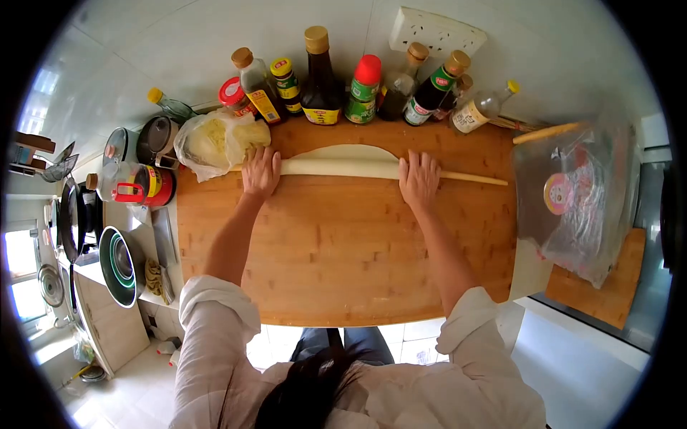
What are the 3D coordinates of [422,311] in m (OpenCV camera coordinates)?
(0.202, 0.234, 0.491)

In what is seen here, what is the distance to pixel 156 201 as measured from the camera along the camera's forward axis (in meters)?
0.430

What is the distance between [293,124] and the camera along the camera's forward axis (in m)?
0.488

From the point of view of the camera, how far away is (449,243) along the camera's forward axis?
0.370m

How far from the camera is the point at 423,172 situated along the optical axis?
441 mm

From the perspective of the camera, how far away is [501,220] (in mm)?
504

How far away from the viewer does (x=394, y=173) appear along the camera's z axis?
1.595 feet

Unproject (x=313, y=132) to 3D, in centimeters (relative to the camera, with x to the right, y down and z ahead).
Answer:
(-6.7, -20.3, 48.8)

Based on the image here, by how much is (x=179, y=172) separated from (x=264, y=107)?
33.6 cm

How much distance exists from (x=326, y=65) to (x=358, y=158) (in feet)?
0.762

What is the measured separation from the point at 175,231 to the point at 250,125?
366 mm

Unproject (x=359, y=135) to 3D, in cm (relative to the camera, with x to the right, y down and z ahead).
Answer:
(4.1, -19.4, 48.3)

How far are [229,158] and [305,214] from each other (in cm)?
21.4

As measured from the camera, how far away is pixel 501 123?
1.553 ft

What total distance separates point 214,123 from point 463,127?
59.7cm

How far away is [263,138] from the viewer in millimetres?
452

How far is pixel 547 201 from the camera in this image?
0.353m
